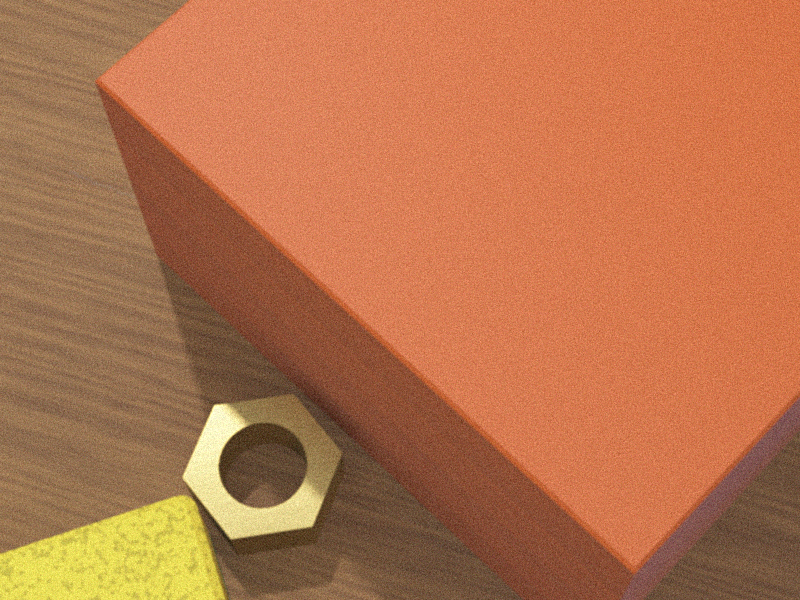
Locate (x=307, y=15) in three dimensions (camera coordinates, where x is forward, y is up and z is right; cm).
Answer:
(34.9, 5.8, -1.9)

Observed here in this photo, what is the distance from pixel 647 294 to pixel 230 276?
10.2cm

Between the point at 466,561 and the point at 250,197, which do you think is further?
the point at 466,561

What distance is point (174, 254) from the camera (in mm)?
410

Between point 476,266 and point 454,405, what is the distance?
0.093 feet

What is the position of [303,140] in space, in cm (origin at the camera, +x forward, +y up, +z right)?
(33.8, 3.2, -1.9)

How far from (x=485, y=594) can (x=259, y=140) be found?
12.5cm

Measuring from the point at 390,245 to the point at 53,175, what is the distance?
0.140m

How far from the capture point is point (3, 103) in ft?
1.459

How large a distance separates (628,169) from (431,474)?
83mm

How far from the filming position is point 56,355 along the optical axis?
0.419 m

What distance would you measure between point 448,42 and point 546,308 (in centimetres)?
6.1

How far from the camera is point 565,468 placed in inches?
12.32

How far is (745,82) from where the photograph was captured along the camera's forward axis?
1.123 feet

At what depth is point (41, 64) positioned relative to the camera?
44.9cm

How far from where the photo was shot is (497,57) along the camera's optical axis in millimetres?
345

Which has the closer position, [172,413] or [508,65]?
[508,65]

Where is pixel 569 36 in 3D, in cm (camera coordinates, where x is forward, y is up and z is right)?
(34.7, 5.4, 3.5)

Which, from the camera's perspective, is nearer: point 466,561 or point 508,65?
point 508,65

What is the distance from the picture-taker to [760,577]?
39.7 centimetres

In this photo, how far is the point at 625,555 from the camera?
0.307m
